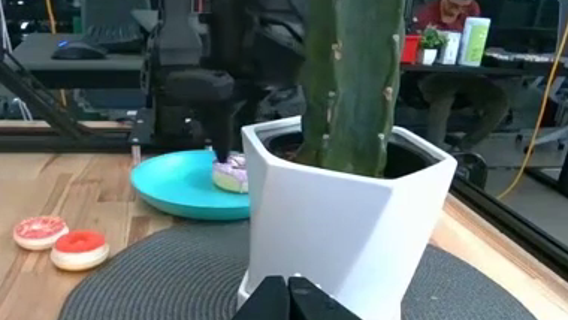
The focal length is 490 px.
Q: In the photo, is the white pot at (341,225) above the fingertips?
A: yes
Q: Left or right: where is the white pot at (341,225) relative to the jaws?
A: right
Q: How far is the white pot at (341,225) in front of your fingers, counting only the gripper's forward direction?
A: 178 millimetres
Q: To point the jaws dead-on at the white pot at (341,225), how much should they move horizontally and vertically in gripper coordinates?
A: right: 50 millimetres / down: 55 millimetres
